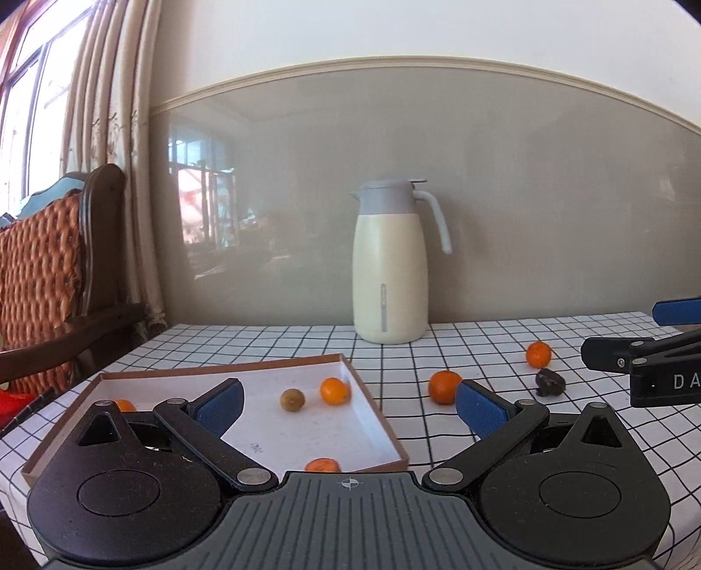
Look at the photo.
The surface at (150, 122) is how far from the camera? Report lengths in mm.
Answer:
631 millimetres
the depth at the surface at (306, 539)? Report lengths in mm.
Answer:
44 millimetres
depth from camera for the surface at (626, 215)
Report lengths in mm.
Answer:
566 millimetres
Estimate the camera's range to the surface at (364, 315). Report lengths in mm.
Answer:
553 millimetres
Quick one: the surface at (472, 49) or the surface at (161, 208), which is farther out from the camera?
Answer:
The surface at (161, 208)
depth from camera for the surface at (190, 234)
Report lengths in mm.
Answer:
690 millimetres
